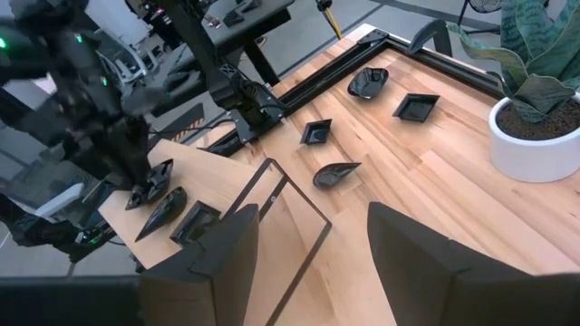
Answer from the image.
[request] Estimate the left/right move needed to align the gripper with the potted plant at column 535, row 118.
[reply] 10.6 in right or so.
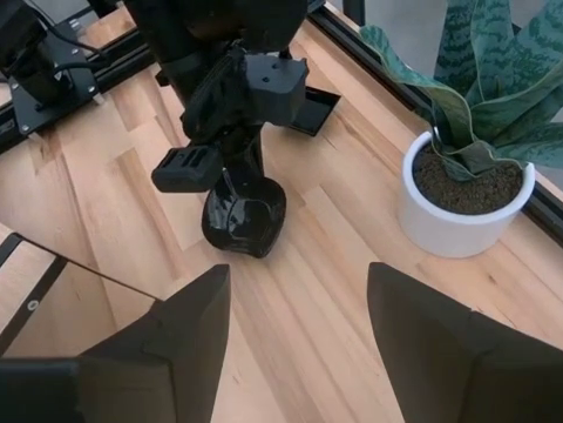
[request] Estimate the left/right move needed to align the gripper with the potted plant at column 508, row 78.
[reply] 5.4 in right or so.
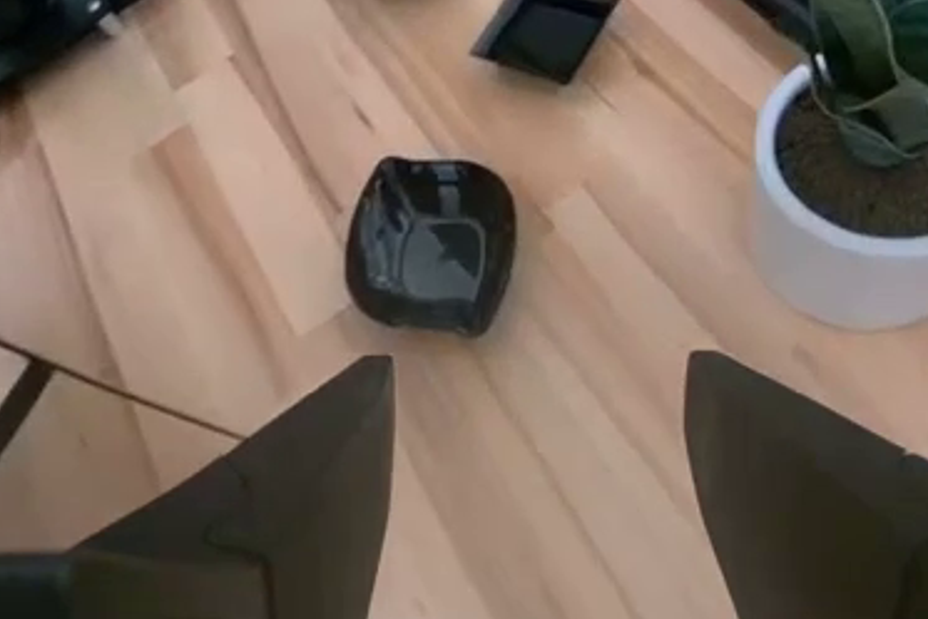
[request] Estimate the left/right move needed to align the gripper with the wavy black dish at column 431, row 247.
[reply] 1.2 in left or so.
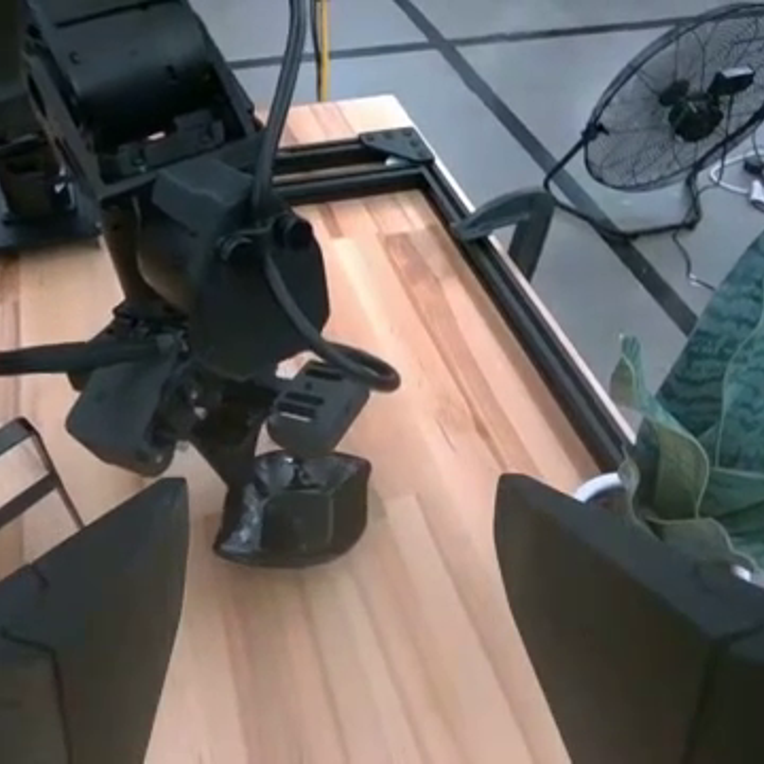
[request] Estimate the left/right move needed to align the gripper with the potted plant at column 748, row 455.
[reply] 7.7 in right or so.
